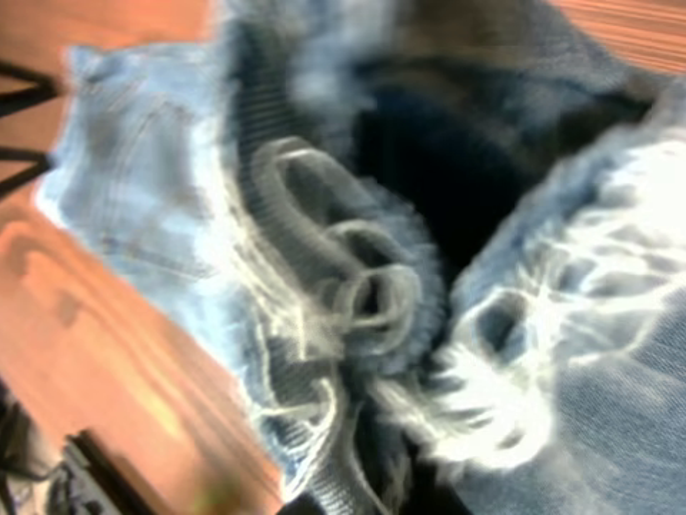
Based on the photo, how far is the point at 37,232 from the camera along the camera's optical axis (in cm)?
55.6

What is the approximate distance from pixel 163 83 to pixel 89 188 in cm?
12.0

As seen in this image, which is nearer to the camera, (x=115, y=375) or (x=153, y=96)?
(x=153, y=96)

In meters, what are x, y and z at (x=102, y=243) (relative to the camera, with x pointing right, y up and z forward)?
(-0.210, 0.012, 0.418)

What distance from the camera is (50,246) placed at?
1.778 feet

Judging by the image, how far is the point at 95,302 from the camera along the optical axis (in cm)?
49.2

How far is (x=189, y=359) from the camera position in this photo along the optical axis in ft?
1.353

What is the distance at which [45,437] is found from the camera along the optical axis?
55.5 cm

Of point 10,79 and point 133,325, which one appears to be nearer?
point 10,79

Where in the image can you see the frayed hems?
(392, 315)

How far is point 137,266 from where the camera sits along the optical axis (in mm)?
398

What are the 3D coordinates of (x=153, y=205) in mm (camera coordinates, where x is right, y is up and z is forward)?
(-153, 42, 387)

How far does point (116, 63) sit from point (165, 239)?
0.563 feet

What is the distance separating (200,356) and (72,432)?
0.773 feet

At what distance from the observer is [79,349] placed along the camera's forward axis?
51.1cm

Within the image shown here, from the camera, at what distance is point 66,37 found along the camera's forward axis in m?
0.518

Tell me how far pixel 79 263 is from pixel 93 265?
2.8 cm

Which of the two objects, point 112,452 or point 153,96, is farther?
point 112,452
